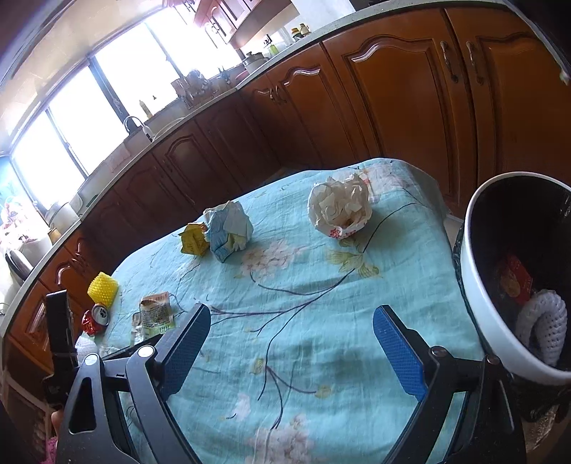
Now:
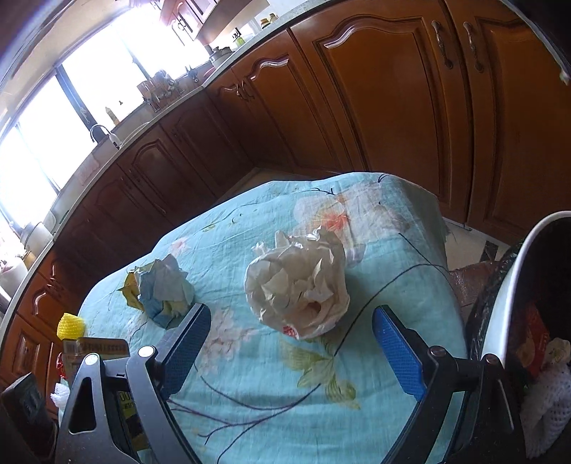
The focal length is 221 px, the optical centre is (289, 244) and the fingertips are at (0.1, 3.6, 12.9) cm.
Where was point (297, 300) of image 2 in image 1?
[340, 211]
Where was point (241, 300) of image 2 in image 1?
[293, 232]
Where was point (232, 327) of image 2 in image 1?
[287, 249]
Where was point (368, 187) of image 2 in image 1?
[383, 165]
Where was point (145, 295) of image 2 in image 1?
[215, 228]
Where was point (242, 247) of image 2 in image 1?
[292, 203]
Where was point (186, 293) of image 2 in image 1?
[248, 230]
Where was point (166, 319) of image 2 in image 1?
[226, 253]
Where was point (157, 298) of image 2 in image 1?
[225, 230]
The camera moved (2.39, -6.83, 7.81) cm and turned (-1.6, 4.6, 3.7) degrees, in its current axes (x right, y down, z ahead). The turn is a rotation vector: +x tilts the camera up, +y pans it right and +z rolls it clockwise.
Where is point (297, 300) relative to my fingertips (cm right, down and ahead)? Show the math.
Same point in image 1: (340, 211)
Lens distortion: small
Corrected for the turn = (340, 211) rotated by (1.6, -4.6, -3.7) degrees = (319, 203)
Parallax in y = 203 - 300 = -97 px
Pixels from centre = 203 - 244 = -41 px
Depth = (focal length × move down - pixels from centre × move ahead) / parallax = (221 × (-6.83) - (-41) × 7.81) / (-97) = (-1509.43 - (-320.21)) / (-97) = -1189.22 / (-97) = 12.3 cm
Right of the camera = (x - centre x) × depth / focal length = (297 - 289) × 12.3 / 221 = 0.4 cm
Down from the camera = (y - centre y) × depth / focal length = (300 - 244) × 12.3 / 221 = 3.1 cm
From the fingertips = (right, down, depth) - fingertips = (0.4, 3.1, 12.3) - (0.1, 3.6, 12.9) = (0.3, -0.5, -0.6) cm
Between the fingers? yes
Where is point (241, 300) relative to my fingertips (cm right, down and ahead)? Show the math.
Same point in image 1: (293, 232)
Lens distortion: small
Corrected for the turn = (293, 232) rotated by (1.6, -4.6, -3.7) degrees = (274, 226)
Parallax in y = 226 - 300 = -74 px
Pixels from centre = 226 - 244 = -18 px
Depth = (focal length × move down - pixels from centre × move ahead) / parallax = (221 × (-6.83) - (-18) × 7.81) / (-74) = (-1509.43 - (-140.58)) / (-74) = -1368.85 / (-74) = 18.5 cm
Right of the camera ≈ -4.2 cm
Down from the camera ≈ 4.9 cm
From the fingertips = (right, down, depth) - fingertips = (-4.2, 4.9, 18.5) - (0.1, 3.6, 12.9) = (-4.3, 1.3, 5.6) cm
Between the fingers? no
